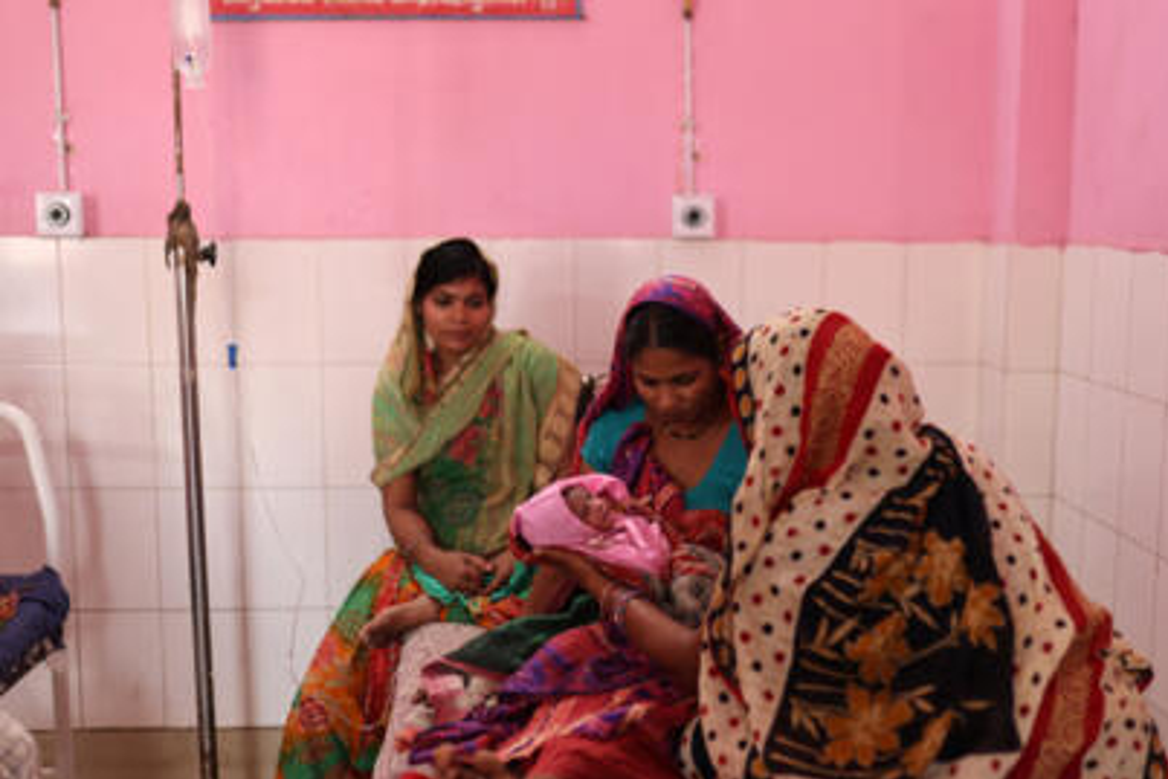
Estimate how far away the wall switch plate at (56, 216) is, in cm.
315.6
